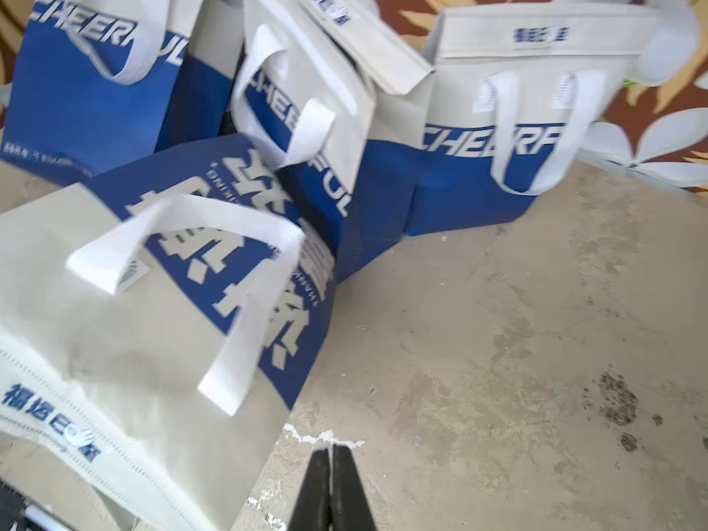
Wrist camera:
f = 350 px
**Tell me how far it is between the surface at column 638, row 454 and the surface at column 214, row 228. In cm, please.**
The surface at column 638, row 454 and the surface at column 214, row 228 are 51.7 centimeters apart.

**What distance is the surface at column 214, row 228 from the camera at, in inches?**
The surface at column 214, row 228 has a depth from the camera of 9.2 inches.

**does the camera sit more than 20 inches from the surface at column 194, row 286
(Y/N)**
N

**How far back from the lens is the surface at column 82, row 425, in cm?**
The surface at column 82, row 425 is at a depth of 15.2 centimeters.

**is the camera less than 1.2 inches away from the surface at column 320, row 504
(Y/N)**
N

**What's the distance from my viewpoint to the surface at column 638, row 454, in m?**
The distance from the camera to the surface at column 638, row 454 is 0.426 meters.

